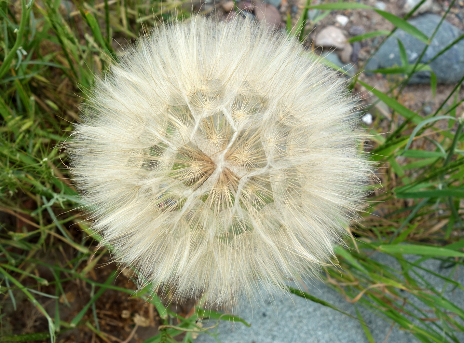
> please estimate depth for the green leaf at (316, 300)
17.5 cm from the camera.
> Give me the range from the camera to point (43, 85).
The camera is 23.1 cm from point (43, 85).
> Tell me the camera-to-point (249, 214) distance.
14.8 cm or so.
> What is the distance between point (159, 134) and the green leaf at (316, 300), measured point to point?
They're about 9.3 cm apart.
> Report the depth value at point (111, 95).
Close to 15.8 cm.
